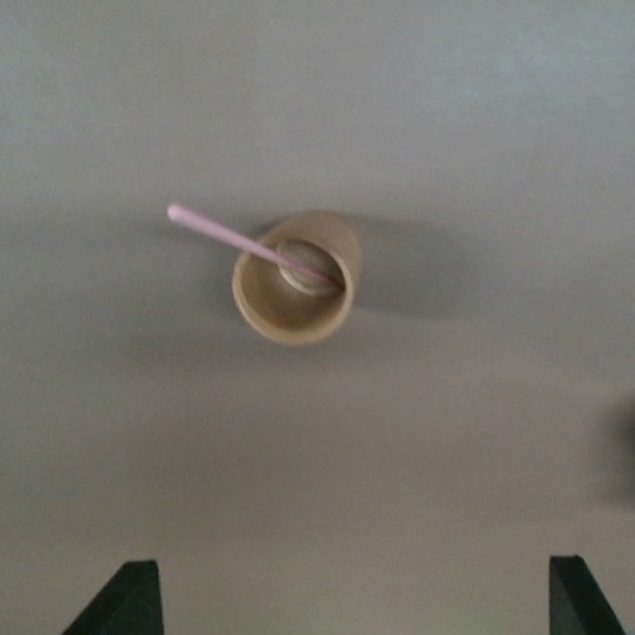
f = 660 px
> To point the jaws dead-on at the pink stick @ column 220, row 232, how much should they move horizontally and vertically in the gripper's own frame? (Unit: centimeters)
Left: 9.8 centimeters / up: 8.8 centimeters.
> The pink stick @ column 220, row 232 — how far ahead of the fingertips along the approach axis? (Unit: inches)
10.0 inches.
